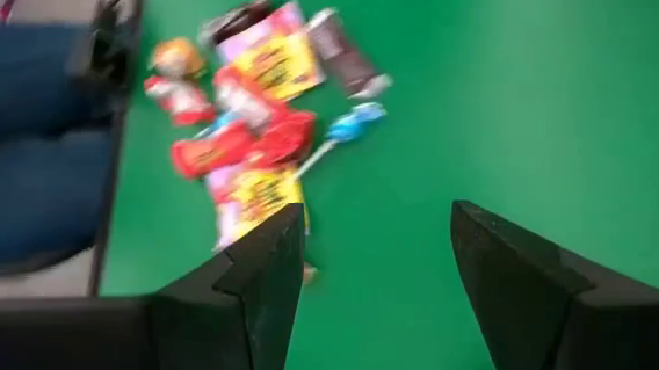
In the photo, the candy at (248, 127) is found to the left of the gripper.
The approach-axis offset between the TCP and the candy at (248, 127) is 8.5in.
